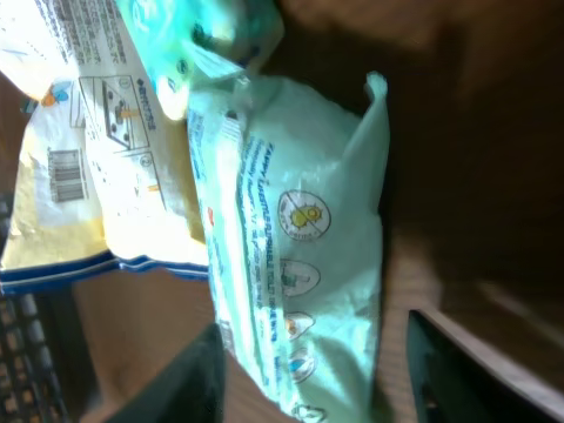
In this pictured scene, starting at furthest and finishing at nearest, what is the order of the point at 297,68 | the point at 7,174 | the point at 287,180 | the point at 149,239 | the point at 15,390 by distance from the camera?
the point at 7,174 → the point at 15,390 → the point at 149,239 → the point at 297,68 → the point at 287,180

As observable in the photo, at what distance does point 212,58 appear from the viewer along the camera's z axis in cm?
11.4

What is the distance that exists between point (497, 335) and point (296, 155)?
6.4 cm

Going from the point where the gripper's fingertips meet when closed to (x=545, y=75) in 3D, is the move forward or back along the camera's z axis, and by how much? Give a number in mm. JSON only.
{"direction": "back", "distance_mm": 25}

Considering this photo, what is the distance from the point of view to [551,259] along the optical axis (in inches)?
2.98

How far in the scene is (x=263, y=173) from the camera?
0.267 feet

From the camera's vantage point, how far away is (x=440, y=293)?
98 mm

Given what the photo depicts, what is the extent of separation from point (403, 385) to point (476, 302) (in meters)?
0.040

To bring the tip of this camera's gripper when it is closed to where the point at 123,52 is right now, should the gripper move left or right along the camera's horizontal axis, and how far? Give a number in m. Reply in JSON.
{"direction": "left", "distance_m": 0.069}

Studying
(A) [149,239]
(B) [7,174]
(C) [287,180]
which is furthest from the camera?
(B) [7,174]

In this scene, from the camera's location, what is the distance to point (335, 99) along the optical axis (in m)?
0.112

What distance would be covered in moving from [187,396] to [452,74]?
8.6cm

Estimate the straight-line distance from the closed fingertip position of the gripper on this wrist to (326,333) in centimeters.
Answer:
0.9

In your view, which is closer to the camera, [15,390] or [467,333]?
[467,333]

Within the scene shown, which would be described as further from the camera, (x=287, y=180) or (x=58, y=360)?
(x=58, y=360)

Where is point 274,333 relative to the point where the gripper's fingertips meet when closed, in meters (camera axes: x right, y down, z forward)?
(-0.007, -0.004, 0.002)

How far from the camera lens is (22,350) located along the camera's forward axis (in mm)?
502

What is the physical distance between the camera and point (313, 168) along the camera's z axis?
0.261 feet

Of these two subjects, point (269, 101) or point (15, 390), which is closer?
point (269, 101)

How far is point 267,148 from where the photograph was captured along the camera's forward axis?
82 millimetres

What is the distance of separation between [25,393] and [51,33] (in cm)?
51.6

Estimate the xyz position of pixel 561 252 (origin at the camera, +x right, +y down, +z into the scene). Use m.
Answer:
(0.057, 0.008, 0.074)

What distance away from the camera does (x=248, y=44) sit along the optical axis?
0.392 ft

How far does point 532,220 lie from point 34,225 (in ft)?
0.686

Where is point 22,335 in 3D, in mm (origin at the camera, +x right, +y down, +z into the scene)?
(-331, 159, 505)

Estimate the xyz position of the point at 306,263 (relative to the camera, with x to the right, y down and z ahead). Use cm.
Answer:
(0.6, 1.2, 8.8)

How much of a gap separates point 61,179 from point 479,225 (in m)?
0.189
